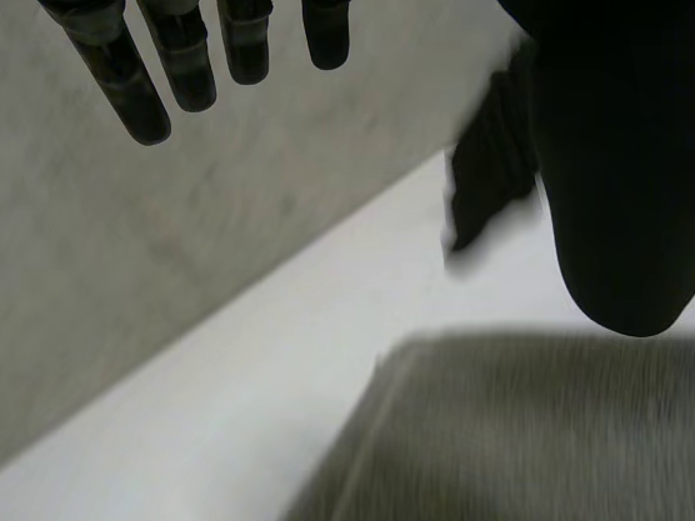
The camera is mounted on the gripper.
Pixel (x=364, y=245) sits 633mm from the camera.
The z-distance from the camera to pixel (x=270, y=487) is 328mm.
Pixel (x=13, y=396) lies at roughly 542mm from the camera.
